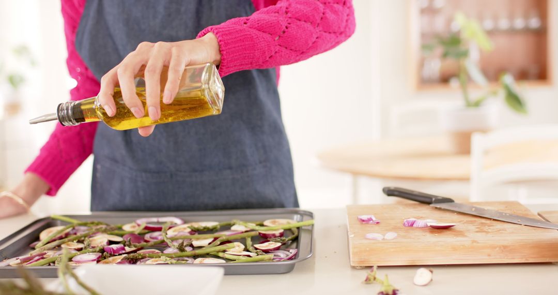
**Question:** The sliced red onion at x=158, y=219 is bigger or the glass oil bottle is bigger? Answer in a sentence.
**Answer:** The glass oil bottle is bigger in reality.

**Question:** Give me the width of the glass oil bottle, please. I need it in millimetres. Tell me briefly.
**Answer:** Roughly 67 millimeters.

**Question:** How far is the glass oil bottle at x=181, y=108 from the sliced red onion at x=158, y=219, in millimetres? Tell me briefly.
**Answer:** Looks like 254 millimeters.

